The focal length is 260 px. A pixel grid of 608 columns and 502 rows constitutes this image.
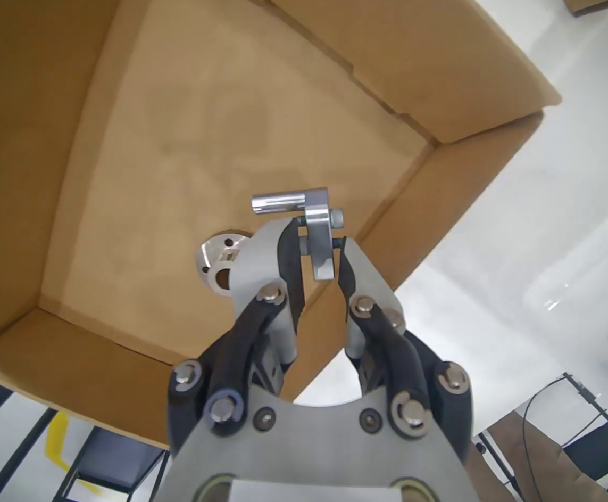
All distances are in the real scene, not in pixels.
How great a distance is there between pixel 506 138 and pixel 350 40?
0.095 m

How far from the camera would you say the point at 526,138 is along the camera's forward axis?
0.106 m

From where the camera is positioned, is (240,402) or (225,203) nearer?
(240,402)

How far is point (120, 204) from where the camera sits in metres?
0.172

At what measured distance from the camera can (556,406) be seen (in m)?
1.320

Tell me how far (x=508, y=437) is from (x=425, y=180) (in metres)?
1.031

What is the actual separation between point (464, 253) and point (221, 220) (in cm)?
19.5

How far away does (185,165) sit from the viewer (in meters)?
0.163

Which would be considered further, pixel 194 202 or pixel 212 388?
pixel 194 202

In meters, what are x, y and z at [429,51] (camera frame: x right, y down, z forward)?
(0.059, -0.093, 0.112)

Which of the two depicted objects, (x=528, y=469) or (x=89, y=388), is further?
(x=528, y=469)

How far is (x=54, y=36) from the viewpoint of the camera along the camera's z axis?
106 millimetres

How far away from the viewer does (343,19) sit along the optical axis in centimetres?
12.0

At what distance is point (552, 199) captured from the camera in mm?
189

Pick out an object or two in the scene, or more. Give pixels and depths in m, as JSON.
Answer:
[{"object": "flanged disc", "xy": [215, 259], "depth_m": 0.188}, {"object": "small metal bracket", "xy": [317, 216], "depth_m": 0.124}]

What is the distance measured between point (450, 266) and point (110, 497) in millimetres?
2949

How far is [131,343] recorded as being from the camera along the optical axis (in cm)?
22.2

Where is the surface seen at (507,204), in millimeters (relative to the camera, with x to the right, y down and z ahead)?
(158, -36, 190)
